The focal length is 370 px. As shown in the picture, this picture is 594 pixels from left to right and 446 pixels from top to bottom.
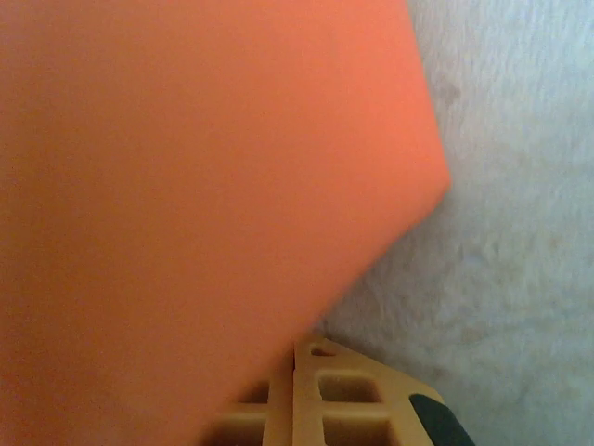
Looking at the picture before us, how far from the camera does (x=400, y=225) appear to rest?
0.225 feet

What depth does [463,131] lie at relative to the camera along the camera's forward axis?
0.066 metres

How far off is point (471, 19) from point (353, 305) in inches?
2.39

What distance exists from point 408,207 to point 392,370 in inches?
1.28

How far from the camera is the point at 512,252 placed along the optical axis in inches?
2.49

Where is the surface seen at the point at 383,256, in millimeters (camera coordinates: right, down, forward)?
(19, 8, 78)

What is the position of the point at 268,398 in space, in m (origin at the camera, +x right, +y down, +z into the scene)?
(-0.005, 0.031, 0.064)

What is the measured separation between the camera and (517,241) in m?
0.063

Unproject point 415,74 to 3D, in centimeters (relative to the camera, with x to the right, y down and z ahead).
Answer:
(2.3, -2.8, 6.9)

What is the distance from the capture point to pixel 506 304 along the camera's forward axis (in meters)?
0.065

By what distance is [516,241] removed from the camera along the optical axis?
63 millimetres

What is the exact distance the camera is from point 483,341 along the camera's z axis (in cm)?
6.8

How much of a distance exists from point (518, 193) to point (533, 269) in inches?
0.52

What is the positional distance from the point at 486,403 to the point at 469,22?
70mm

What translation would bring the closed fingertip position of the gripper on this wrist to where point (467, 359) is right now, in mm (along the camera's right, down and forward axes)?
(33, -7, -24)

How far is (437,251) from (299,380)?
1.43 inches

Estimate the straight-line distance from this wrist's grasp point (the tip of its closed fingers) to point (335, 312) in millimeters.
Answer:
16

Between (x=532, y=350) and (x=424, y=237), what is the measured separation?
27mm

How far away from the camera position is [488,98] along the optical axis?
0.205ft

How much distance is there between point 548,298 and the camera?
0.061 meters
